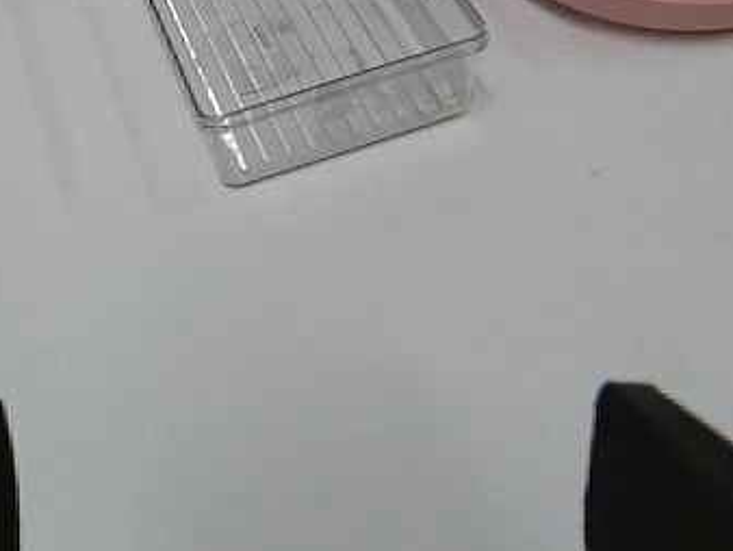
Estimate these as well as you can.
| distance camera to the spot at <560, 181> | 473mm |
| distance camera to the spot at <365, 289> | 441mm |
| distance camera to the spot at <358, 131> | 479mm |
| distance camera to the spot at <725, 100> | 499mm |
